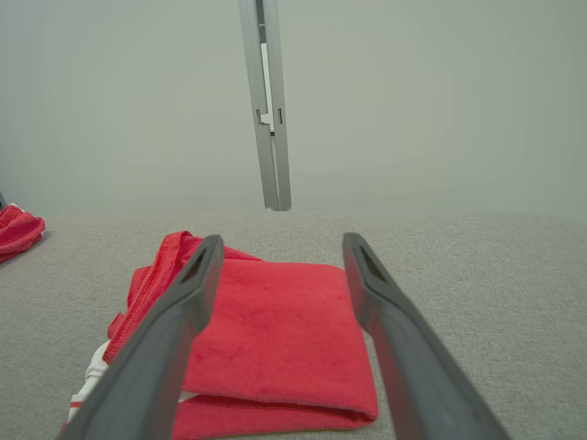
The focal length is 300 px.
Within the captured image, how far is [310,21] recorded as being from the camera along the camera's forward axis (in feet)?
2.073

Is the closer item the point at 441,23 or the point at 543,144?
the point at 441,23

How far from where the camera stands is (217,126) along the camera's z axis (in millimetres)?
760

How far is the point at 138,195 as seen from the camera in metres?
0.890

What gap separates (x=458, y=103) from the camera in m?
0.665

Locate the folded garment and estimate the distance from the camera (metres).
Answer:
(278, 342), 0.227 metres

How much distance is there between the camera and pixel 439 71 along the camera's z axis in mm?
642

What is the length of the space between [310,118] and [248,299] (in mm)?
568

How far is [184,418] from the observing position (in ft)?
0.671

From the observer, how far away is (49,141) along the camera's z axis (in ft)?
2.793

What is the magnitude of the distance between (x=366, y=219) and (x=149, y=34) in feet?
2.194

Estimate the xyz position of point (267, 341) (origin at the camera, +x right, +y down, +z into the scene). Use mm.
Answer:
(-19, 92, 226)

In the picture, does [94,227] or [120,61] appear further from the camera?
[120,61]

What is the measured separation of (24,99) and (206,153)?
57.8cm

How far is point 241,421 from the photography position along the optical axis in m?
0.203

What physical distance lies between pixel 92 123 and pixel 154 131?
0.643 ft

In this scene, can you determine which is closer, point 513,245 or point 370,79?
point 513,245

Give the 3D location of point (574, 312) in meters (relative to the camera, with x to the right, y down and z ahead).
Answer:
(0.256, 0.085, 0.282)
